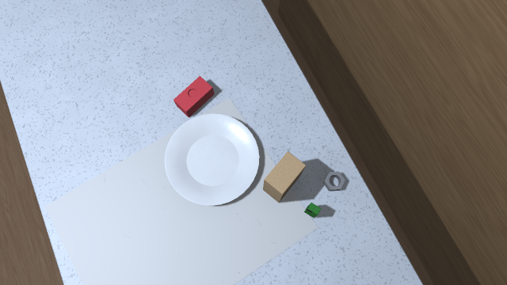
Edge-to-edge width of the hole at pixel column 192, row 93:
17 millimeters
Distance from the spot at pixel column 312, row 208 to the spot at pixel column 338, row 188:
75 millimeters
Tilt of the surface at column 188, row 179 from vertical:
66 degrees
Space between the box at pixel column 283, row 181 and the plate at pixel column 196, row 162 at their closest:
22 millimeters
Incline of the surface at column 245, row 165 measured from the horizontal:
24 degrees
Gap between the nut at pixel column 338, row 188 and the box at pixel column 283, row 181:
43 millimeters
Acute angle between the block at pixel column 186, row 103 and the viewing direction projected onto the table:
45 degrees
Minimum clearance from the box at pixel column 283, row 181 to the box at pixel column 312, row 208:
43 millimeters
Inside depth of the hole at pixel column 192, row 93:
3 millimeters
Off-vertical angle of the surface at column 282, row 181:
90 degrees
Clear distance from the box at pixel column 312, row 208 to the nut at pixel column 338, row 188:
44 millimeters
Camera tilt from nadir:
17 degrees
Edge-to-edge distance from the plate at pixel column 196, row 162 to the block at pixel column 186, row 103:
12 millimeters
